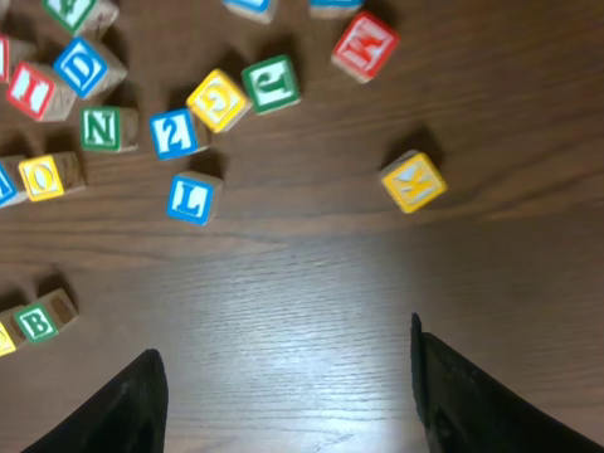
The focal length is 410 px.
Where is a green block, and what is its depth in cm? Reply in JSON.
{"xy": [35, 322], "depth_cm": 33.5}
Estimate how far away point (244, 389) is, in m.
0.36
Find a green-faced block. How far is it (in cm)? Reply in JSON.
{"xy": [271, 82], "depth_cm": 26.5}
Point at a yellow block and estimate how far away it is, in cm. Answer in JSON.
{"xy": [218, 102], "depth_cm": 27.2}
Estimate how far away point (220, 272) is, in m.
0.34
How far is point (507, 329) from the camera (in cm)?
31.8
